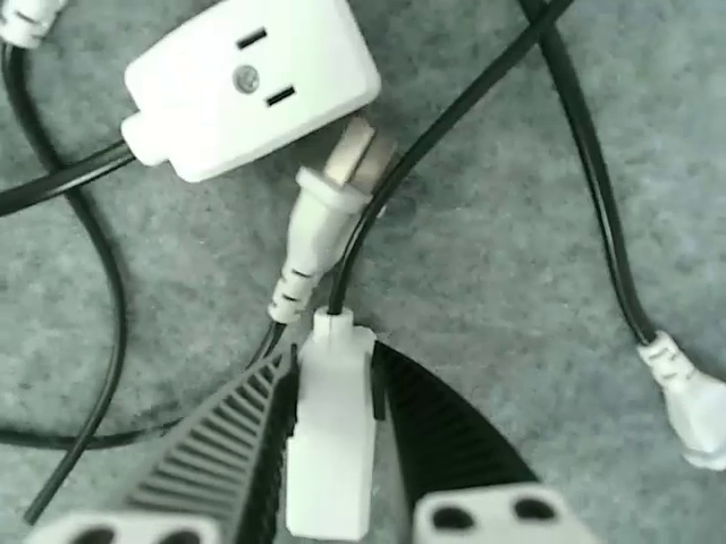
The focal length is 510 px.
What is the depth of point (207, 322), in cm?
14.4
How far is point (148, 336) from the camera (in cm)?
14.4
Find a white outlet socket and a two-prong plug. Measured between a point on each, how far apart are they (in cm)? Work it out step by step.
White outlet socket: pixel (251, 85), depth ≈ 10.7 cm
Two-prong plug: pixel (320, 221), depth ≈ 11.9 cm
Difference across the image ≈ 3.0 cm
Depth difference = 11.9 − 10.7 = 1.2 cm
Total distance = √(difference across the image² + depth difference²) = √(3.0² + 1.2²) = 3.2 cm
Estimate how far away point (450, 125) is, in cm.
12.2
